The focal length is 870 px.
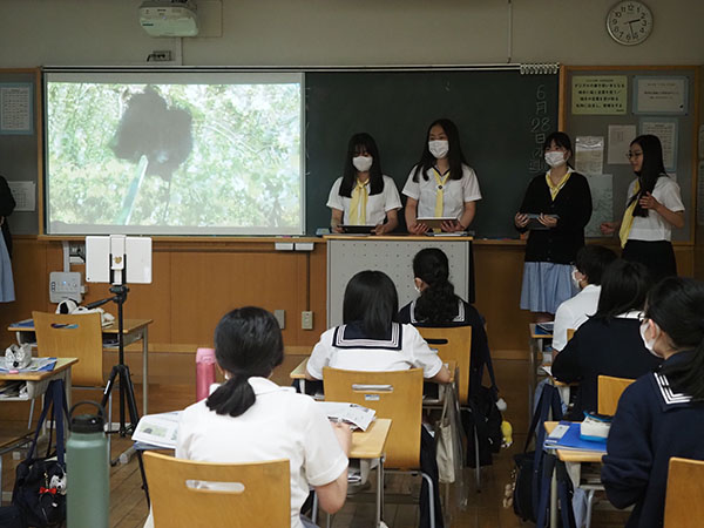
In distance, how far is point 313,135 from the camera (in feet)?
22.2

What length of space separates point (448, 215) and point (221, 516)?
4501 mm

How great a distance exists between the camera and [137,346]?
6.85 meters

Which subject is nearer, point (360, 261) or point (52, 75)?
point (360, 261)

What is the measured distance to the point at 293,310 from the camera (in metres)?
6.86

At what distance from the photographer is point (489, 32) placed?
6.60 metres

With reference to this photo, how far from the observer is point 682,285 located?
225cm

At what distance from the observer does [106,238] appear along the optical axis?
4.66 meters

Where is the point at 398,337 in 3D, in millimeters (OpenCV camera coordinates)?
(173, 274, 3236)

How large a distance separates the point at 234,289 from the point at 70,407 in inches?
124

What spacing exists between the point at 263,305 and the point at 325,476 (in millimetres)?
4864

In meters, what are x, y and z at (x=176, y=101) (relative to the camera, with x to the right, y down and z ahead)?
(-1.39, -1.29, 6.89)

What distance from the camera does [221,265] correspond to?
690 centimetres

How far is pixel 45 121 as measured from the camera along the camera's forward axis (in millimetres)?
6918

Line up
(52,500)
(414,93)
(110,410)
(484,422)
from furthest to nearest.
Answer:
(414,93), (110,410), (484,422), (52,500)

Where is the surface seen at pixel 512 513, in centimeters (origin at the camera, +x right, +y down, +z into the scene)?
(71, 111, 385)

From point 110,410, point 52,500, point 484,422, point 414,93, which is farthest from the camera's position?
point 414,93

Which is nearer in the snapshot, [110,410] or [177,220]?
[110,410]

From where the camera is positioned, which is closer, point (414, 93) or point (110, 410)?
point (110, 410)

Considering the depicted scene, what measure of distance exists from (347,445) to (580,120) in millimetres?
4807

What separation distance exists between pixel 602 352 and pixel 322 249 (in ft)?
12.5

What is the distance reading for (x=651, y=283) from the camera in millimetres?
3279

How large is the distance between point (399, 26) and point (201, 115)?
171 centimetres
